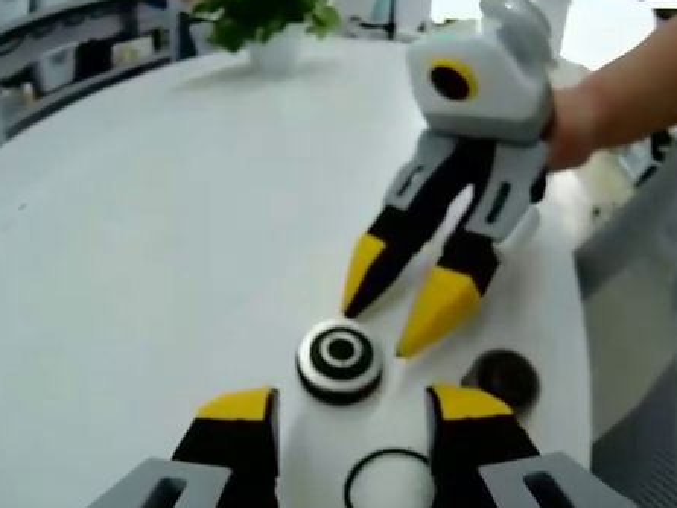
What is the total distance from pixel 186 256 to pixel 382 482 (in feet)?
0.640

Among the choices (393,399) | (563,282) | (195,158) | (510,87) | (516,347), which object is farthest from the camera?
(195,158)

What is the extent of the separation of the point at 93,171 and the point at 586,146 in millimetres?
519

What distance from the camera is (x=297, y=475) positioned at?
121 mm

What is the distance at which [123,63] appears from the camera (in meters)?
1.595

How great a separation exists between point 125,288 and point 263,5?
67.1 centimetres

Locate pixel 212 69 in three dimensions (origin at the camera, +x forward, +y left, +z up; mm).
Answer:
(766, 366, 523)

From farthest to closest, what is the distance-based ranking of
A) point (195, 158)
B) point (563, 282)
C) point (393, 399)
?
point (195, 158) → point (563, 282) → point (393, 399)

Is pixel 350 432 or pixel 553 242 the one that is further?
pixel 553 242

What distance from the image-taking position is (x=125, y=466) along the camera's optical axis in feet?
0.358

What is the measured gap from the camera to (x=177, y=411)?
0.138 meters

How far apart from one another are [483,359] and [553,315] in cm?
9.0

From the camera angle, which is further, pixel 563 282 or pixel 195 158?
pixel 195 158

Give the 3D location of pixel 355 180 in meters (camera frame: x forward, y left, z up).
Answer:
(0.308, -0.016, 0.071)

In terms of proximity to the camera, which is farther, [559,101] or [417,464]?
[559,101]

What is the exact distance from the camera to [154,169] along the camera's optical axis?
0.319 m

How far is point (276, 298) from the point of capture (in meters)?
0.198

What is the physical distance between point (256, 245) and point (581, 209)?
2223 mm

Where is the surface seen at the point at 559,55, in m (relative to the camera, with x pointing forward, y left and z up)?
(3.477, -3.460, 3.070)

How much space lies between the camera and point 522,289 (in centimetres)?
20.9

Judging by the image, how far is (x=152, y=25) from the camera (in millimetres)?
1920

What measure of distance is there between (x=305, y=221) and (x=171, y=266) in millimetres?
111

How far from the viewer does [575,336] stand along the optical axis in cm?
17.6
